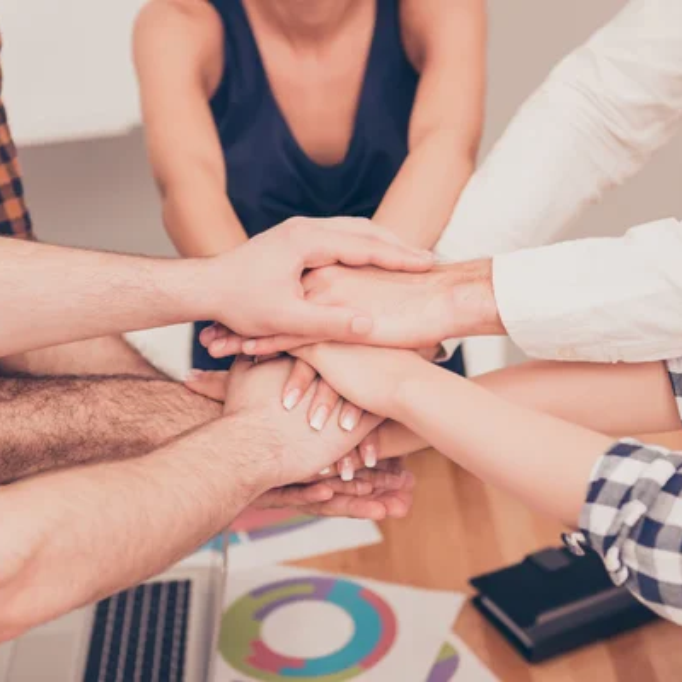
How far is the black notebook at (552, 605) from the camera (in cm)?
115.3
